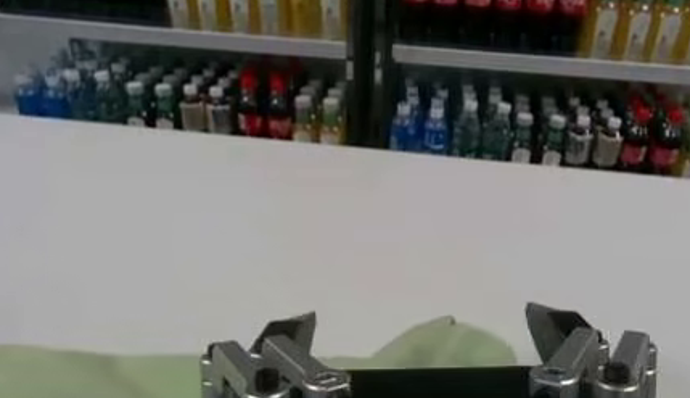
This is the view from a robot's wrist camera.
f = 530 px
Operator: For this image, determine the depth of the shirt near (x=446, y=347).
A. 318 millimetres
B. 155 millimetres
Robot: A. 318 millimetres
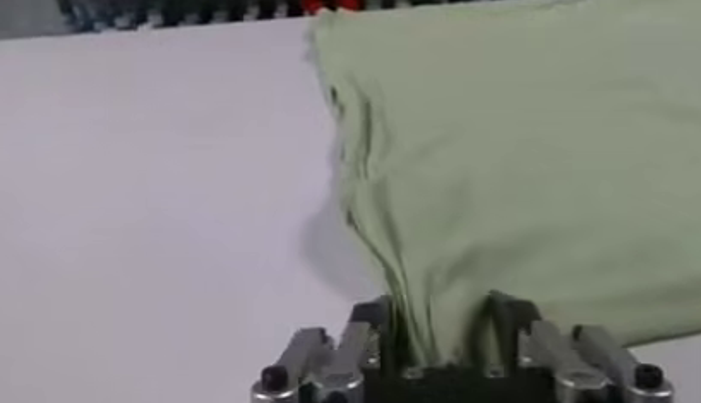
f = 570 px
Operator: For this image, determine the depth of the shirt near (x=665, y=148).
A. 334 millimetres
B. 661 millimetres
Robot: A. 334 millimetres
